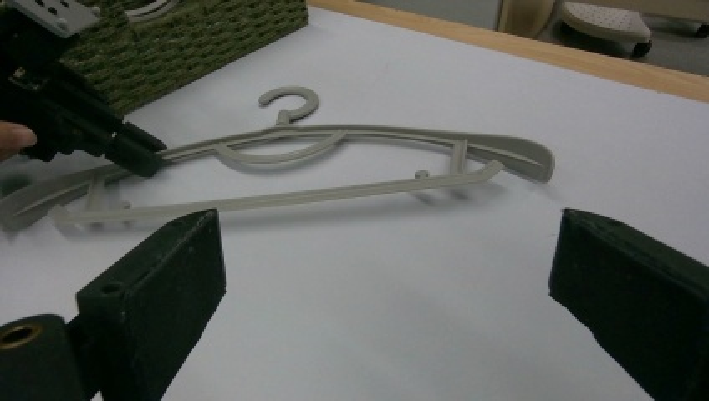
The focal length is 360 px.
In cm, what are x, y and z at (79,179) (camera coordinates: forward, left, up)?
(31.5, 24.0, 1.8)

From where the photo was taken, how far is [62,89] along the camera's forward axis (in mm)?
274

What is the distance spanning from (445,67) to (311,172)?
8.27 inches

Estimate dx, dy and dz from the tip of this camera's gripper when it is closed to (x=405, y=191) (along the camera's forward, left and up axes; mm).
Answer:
(159, -30, 13)

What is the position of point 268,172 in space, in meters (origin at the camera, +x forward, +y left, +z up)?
(0.308, 0.072, 0.023)

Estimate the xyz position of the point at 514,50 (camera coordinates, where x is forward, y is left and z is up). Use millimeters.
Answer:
(445, -197, 184)

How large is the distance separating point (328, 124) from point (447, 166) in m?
0.122

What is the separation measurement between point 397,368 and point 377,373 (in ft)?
0.036

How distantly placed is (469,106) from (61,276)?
14.20 inches

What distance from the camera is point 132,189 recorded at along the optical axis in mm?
309

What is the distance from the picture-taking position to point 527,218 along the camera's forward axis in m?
0.252

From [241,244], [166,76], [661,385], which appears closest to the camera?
[661,385]

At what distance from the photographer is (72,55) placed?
33.8 centimetres

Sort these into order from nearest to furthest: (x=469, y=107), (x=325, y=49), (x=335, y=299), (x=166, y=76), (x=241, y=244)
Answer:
(x=335, y=299) → (x=241, y=244) → (x=469, y=107) → (x=166, y=76) → (x=325, y=49)

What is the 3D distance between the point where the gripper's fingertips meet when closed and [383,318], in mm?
117

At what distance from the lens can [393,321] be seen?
0.210 meters

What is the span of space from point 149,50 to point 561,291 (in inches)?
17.22

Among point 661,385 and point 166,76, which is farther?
point 166,76

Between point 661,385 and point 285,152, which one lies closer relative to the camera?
point 661,385

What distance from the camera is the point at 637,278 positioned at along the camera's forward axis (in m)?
0.069

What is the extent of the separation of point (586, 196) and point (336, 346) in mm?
205

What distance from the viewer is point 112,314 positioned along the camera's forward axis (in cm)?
5.7

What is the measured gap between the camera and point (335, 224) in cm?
26.3

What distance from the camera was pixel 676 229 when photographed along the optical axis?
23.4 centimetres

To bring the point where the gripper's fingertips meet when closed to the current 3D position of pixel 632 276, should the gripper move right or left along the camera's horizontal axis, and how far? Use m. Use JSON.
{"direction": "right", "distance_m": 0.046}

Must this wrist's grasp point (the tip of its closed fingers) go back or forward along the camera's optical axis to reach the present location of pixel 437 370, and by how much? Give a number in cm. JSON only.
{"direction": "forward", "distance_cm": 7.7}
